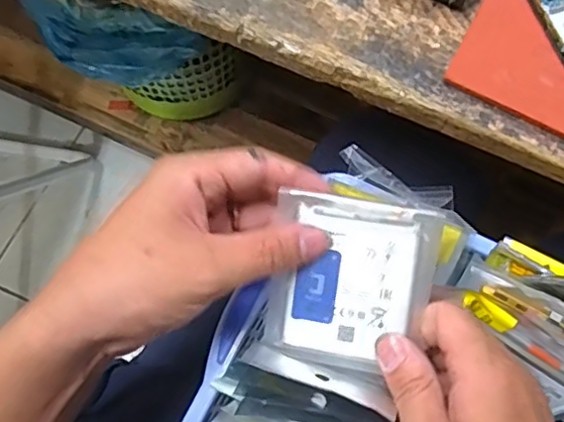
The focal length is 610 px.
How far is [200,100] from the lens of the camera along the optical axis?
0.914 m

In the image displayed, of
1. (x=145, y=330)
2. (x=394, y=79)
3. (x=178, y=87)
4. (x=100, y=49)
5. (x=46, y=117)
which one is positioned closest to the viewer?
(x=145, y=330)

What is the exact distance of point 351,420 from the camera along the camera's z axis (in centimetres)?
29.4

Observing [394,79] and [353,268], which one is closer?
[353,268]

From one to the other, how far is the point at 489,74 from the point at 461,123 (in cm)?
3.3

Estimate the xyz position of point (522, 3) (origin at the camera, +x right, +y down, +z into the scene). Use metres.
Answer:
(0.141, -0.122, 0.353)

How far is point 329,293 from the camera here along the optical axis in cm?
31.4

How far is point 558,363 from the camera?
0.338 meters

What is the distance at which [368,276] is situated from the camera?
308 millimetres

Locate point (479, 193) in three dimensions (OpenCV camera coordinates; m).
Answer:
(0.159, -0.014, 0.487)

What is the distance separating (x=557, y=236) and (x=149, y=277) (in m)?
0.366

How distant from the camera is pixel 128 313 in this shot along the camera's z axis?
27.2 cm

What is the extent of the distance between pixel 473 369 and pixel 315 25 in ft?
0.697

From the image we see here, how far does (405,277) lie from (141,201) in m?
0.134

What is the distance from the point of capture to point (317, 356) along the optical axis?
12.62 inches

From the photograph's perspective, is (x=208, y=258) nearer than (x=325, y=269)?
Yes

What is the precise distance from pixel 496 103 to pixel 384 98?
2.48 inches

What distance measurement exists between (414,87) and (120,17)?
16.34 inches

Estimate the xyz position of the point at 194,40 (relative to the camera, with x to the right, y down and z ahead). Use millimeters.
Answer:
(-101, -200, 730)

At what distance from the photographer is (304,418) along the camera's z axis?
29.5cm

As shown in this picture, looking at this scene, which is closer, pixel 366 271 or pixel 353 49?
pixel 366 271

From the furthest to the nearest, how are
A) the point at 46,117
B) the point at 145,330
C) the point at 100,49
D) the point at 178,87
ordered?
the point at 46,117
the point at 178,87
the point at 100,49
the point at 145,330

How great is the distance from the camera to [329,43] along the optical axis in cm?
35.5
